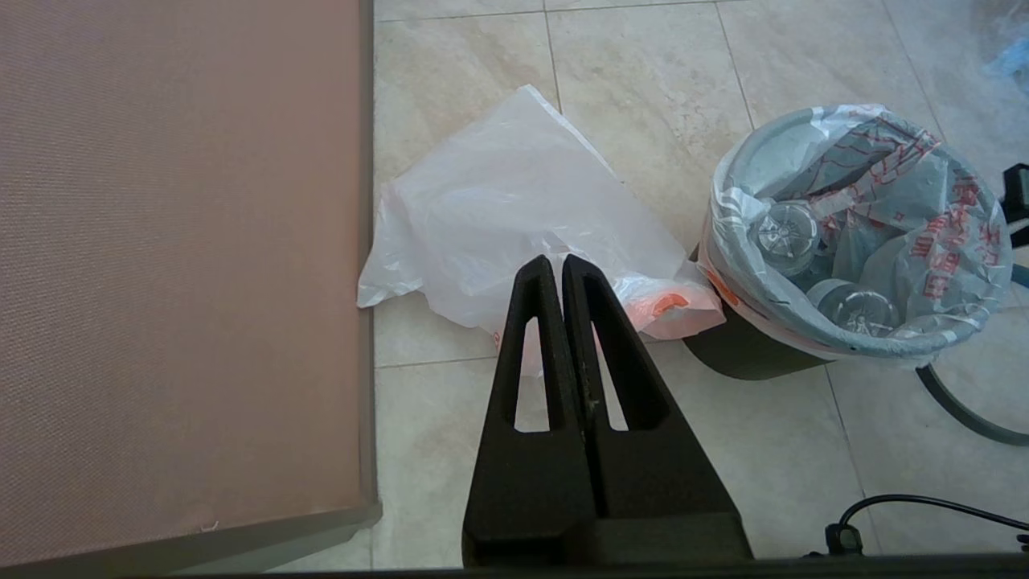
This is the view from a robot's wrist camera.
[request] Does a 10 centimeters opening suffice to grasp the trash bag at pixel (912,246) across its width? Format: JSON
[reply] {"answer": false}
